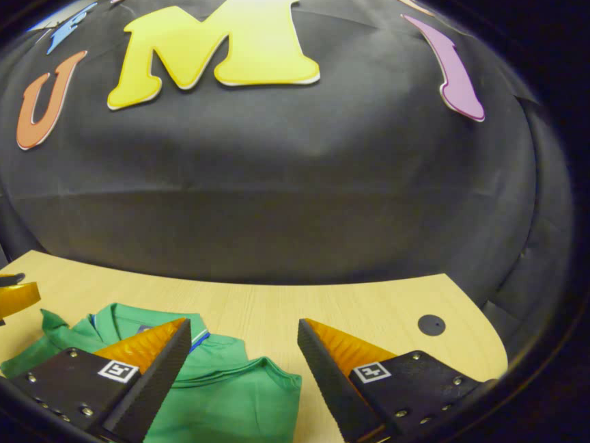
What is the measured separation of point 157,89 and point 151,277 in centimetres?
36.7

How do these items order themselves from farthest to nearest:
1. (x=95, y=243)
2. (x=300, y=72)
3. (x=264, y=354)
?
(x=95, y=243)
(x=300, y=72)
(x=264, y=354)

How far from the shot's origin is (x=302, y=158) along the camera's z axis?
0.934 ft

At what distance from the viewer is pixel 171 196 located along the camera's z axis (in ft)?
0.927

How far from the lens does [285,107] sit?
26.2 centimetres

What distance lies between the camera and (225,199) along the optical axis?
29.4 cm

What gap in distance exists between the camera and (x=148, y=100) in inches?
9.12

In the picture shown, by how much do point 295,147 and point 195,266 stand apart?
0.268m

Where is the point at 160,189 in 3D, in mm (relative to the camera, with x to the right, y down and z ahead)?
(-195, -56, 277)

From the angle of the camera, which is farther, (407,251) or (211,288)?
(407,251)

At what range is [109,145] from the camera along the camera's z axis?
9.41 inches

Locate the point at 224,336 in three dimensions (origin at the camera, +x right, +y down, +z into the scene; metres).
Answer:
(-0.079, 0.160, 0.225)

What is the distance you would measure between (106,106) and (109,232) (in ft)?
0.869

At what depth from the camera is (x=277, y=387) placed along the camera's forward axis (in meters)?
0.166

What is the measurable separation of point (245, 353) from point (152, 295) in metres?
0.189

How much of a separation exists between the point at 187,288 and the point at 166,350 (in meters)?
0.256

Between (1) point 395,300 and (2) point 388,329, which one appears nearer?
(2) point 388,329

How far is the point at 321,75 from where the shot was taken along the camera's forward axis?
0.252 meters

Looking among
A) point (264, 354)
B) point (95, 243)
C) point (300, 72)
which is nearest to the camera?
point (264, 354)

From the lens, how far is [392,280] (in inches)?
14.54

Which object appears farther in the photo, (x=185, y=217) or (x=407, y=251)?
(x=407, y=251)

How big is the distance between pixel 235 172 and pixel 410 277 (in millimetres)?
399

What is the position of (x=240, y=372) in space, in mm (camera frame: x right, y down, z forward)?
(-46, 181, 175)
